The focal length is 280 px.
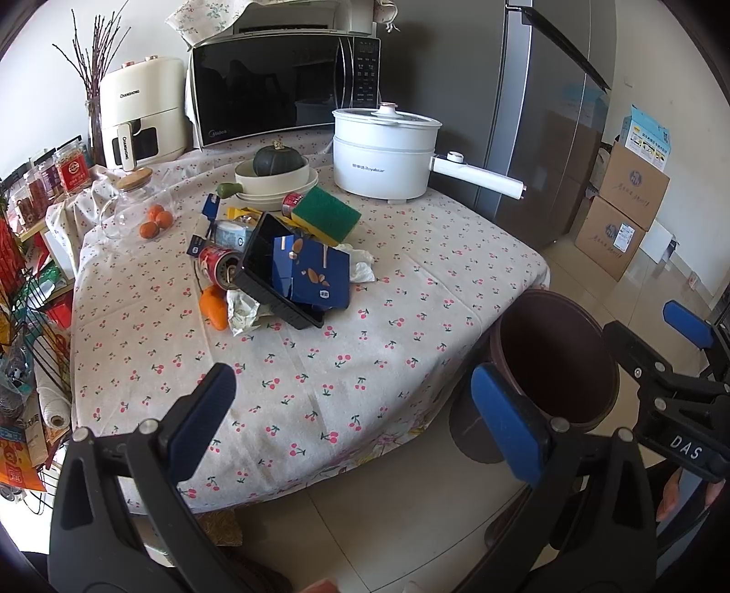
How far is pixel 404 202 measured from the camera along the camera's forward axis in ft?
1.877

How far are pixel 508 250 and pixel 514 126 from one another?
30.7cm

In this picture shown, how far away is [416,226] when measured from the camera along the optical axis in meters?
0.497

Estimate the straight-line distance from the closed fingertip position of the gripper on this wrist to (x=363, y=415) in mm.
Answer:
154

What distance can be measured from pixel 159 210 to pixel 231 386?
57.1 centimetres

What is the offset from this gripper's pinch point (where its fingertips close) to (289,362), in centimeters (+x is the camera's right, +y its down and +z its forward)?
(-6.7, 4.5, 15.5)

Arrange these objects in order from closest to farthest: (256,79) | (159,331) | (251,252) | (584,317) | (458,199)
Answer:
1. (251,252)
2. (159,331)
3. (584,317)
4. (256,79)
5. (458,199)

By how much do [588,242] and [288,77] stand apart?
1.436m

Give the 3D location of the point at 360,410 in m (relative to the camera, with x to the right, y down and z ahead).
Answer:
(0.008, 0.120, 0.255)

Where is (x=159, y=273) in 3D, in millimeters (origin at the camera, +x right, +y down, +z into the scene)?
(-311, -22, 376)

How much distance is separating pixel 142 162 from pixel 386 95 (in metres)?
0.795

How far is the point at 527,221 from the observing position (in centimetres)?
75.5

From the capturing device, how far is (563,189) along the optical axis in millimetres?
784

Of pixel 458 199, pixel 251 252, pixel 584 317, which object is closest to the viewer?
pixel 251 252

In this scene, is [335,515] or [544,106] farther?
[544,106]

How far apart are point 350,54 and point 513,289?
0.622 m

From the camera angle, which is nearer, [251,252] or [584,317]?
[251,252]

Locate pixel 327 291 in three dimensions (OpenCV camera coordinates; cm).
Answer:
(-2.9, 0.5, 31.5)

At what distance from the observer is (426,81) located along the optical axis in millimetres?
635

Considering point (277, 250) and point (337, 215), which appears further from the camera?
point (337, 215)

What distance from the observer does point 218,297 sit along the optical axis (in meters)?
0.306

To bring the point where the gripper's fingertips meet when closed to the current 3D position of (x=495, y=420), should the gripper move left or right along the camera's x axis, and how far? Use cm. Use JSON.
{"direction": "right", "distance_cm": 5.2}

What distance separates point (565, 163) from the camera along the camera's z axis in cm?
68.6

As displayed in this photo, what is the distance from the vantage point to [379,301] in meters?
0.343

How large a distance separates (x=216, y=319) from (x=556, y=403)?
2.066 feet

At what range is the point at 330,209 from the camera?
0.400 m

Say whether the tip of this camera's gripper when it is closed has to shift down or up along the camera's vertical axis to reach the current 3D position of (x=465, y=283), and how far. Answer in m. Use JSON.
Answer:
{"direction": "up", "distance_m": 0.040}
